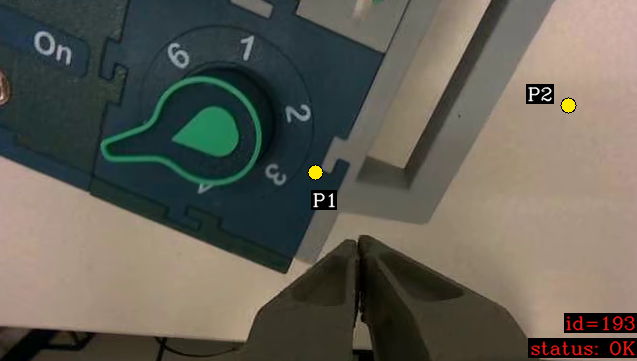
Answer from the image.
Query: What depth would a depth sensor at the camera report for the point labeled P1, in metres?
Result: About 0.180 meters.
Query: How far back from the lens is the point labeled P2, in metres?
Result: About 0.247 meters.
